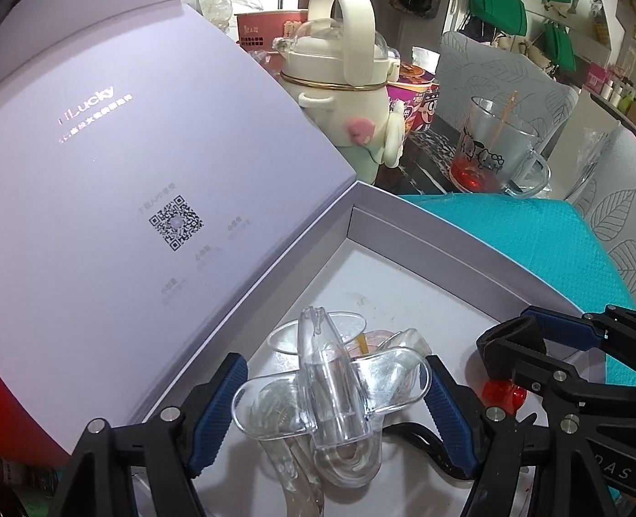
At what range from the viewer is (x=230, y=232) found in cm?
12.2

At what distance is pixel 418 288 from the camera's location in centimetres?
19.3

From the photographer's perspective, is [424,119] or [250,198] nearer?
[250,198]

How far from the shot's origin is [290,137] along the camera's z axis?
6.01 inches

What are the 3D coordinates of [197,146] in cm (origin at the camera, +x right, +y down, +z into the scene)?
(-5.9, -5.6, 12.0)

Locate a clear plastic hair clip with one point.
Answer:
(332,392)

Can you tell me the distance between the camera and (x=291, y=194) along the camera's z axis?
145mm

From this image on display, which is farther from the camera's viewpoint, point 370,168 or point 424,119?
point 424,119

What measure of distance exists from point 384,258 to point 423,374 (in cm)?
12.2

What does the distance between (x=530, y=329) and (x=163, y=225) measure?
19.3 cm

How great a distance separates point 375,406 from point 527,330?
0.10m

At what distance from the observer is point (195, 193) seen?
116 millimetres

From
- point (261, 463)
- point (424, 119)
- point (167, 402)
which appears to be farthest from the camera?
point (424, 119)

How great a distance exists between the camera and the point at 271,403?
9.2 cm

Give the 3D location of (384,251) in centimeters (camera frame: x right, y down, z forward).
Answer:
(4.9, -0.5, 20.5)

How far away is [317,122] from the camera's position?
0.17m

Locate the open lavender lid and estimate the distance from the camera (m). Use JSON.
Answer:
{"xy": [117, 193], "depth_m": 0.096}

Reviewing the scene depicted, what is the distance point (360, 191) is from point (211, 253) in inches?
4.28

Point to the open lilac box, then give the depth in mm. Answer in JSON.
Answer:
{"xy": [426, 223], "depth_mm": 170}

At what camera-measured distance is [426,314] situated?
0.18 meters
